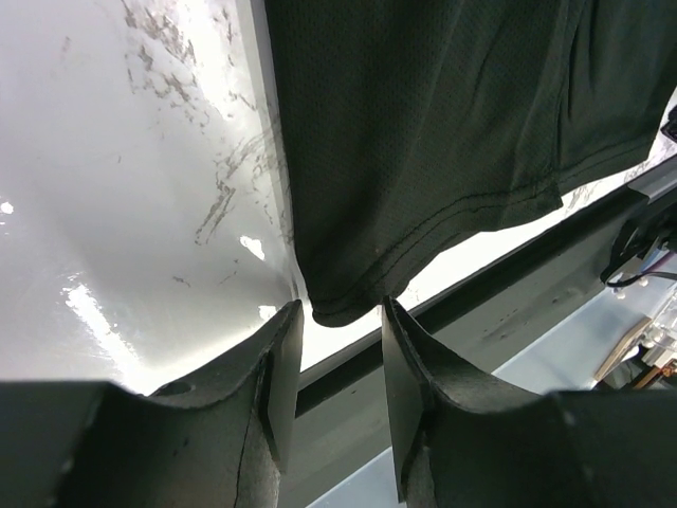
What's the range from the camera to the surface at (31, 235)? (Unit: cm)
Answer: 8.9 cm
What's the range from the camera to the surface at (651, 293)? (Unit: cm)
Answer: 59.6 cm
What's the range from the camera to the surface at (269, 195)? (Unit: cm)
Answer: 11.9 cm
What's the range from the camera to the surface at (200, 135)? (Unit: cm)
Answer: 9.8 cm
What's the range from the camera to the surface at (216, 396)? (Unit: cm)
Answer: 6.5 cm
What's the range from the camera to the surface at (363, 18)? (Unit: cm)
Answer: 9.7 cm
